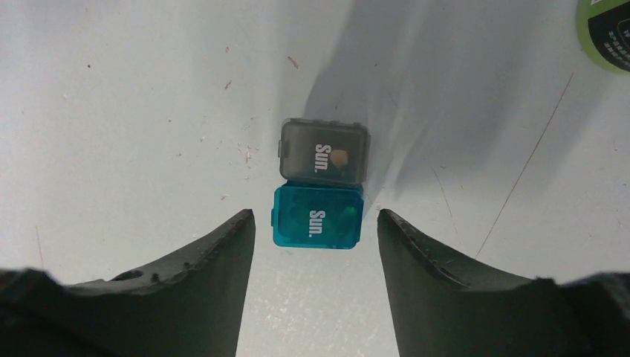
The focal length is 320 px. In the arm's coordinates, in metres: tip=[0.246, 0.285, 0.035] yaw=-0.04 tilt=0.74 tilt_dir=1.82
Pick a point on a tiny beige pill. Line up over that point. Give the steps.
Tiny beige pill: at (337, 154)
Going straight down, the gripper lands at: (316, 216)
Offset right in the image ≈ 0.010 m
Offset up in the image ≈ 0.029 m
Image right, in the arm's axes = (cos(yaw), sin(yaw)) = (cos(-0.04), sin(-0.04)) = (0.999, -0.040)
Image up, in the arm's axes = (-sin(yaw), cos(yaw)) = (0.040, 0.999)
Move = offset right × image right + offset up × image up = 0.010 × (0.999, -0.040) + 0.029 × (0.040, 0.999) = (0.011, 0.029) m
Goal = tip + move = (0.246, 0.285) + (0.011, 0.029) = (0.257, 0.314) m
Distance to move = √(0.011² + 0.029²) = 0.031 m
Lined up before moving (within 0.02 m)? 0.031 ≥ 0.02, so no
